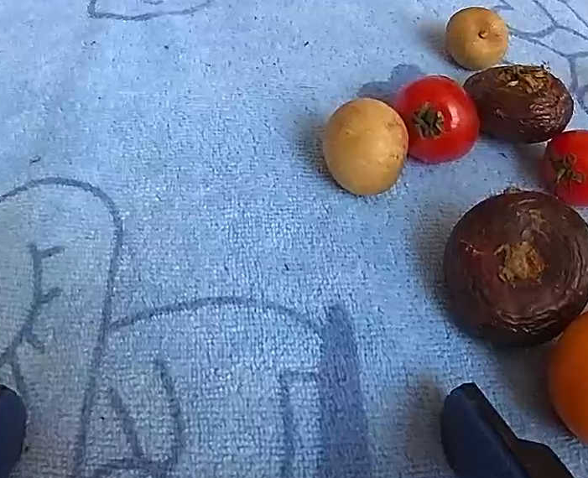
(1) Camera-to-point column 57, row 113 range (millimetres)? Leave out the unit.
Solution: 162
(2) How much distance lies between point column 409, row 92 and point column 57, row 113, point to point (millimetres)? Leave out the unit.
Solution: 117
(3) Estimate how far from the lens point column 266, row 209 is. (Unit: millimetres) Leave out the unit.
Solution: 145
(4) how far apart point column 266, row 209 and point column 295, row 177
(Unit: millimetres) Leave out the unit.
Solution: 16
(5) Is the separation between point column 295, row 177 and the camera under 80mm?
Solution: no
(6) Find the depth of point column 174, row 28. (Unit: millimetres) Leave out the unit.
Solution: 196
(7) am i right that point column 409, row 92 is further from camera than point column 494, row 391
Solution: yes
